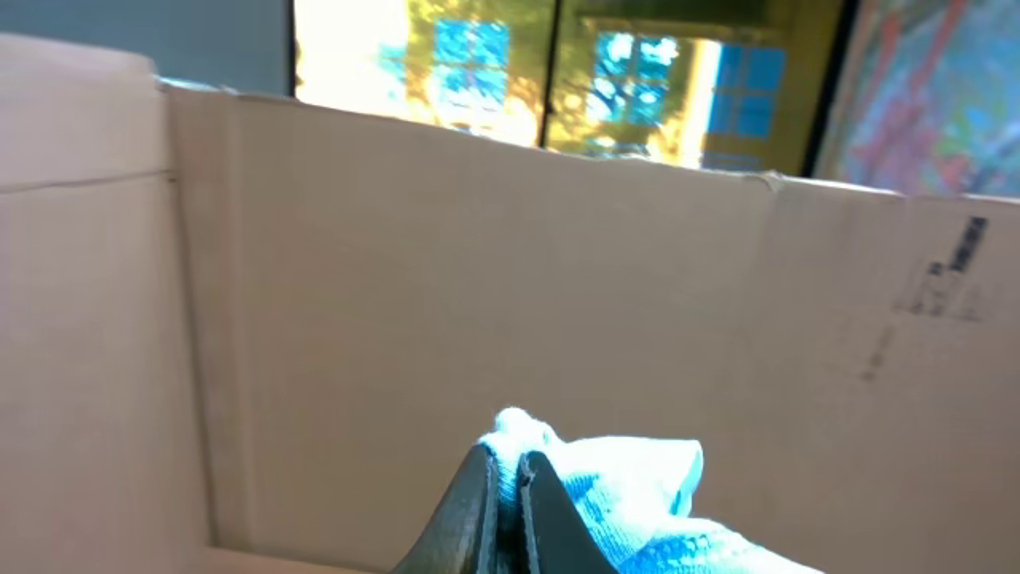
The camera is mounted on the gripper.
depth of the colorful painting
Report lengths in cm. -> 160.4 centimetres.
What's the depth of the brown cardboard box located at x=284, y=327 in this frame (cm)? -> 73.5 centimetres.
